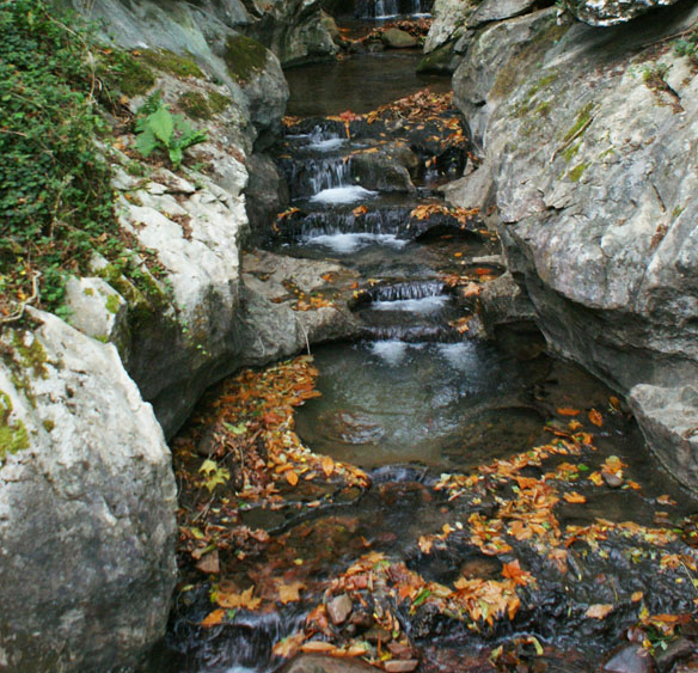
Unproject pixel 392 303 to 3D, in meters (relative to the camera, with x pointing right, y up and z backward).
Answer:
(0.65, 0.50, -9.82)

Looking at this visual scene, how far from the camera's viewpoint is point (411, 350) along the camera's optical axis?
29.1 ft

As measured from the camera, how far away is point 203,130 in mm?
8433

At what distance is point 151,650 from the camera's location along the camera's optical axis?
4.32m

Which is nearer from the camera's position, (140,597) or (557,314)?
(140,597)

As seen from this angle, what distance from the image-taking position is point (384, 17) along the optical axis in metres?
26.3

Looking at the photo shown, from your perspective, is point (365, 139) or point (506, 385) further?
point (365, 139)

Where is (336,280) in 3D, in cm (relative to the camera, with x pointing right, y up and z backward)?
(-19, 86, -1015)

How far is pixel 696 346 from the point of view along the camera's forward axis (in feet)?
19.9

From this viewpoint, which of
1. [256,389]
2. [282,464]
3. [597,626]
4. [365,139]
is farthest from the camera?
[365,139]

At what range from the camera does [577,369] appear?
26.3 ft

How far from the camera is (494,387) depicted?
26.2ft

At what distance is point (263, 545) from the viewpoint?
5.44 metres

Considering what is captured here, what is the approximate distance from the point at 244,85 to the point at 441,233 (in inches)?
175

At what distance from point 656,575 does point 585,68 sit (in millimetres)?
6603

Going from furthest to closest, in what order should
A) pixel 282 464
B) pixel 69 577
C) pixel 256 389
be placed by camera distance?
pixel 256 389 > pixel 282 464 > pixel 69 577

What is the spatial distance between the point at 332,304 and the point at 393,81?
11814mm

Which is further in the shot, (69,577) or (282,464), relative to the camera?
(282,464)

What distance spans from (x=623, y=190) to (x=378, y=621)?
4869 millimetres

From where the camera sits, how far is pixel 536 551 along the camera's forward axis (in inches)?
208

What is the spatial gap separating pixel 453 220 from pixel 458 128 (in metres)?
4.03

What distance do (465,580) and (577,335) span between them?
3.79m

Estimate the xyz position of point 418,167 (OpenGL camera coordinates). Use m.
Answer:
(1.46, 3.50, -13.76)
